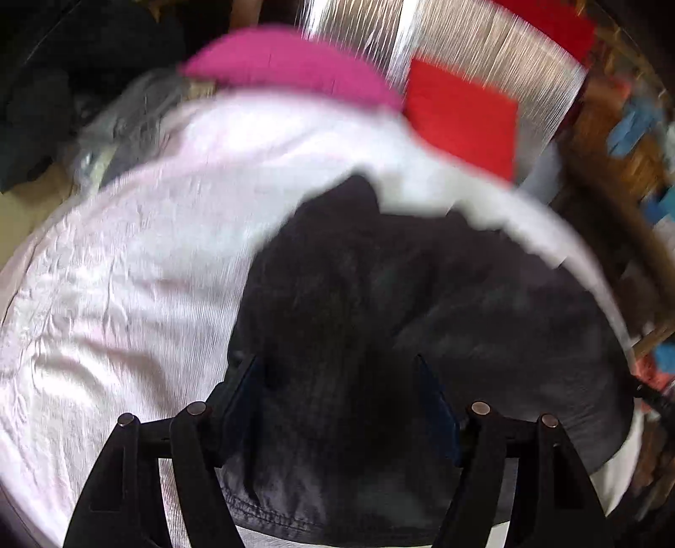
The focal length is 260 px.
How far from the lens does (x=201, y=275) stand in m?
0.20

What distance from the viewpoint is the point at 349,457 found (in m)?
0.10

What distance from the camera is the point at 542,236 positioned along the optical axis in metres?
0.40

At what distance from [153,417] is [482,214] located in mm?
489

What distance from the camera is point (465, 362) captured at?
138 millimetres

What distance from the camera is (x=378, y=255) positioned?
177mm

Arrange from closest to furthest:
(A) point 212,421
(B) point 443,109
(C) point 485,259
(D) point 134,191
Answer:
(A) point 212,421
(C) point 485,259
(D) point 134,191
(B) point 443,109

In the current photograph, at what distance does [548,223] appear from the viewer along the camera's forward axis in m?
0.49

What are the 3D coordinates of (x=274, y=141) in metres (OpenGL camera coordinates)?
(-0.102, 0.242, -0.367)

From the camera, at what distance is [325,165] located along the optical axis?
370mm

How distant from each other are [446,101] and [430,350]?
2.437 ft

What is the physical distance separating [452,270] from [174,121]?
0.49 metres

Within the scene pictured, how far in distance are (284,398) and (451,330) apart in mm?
107

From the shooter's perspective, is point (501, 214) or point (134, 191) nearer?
point (134, 191)

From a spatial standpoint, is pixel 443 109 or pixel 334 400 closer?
pixel 334 400

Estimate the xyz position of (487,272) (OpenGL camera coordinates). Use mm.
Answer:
(131, 13, -196)

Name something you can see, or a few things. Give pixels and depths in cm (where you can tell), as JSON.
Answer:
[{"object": "red pillow", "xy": [460, 117], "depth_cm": 54.8}, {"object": "large black garment", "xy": [381, 295], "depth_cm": 15.6}, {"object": "white bedspread", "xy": [127, 275], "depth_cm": 18.6}, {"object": "pink pillow", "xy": [287, 62]}]

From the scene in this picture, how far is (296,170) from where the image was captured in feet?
1.14
